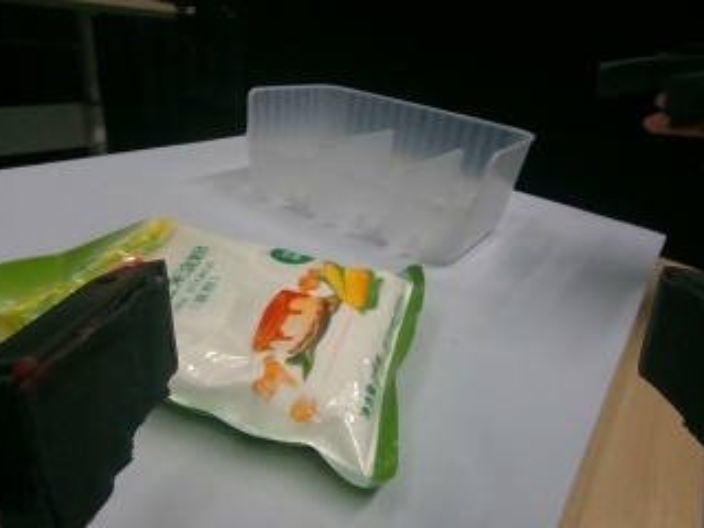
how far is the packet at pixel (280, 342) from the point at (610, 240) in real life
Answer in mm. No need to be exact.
385

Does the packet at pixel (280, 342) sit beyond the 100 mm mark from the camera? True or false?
true

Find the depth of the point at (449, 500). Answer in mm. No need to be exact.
189

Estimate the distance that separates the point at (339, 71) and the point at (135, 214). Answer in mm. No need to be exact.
813

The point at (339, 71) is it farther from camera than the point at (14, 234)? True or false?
true

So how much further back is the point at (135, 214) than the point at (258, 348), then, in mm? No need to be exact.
167

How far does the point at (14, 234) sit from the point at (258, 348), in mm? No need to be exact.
231

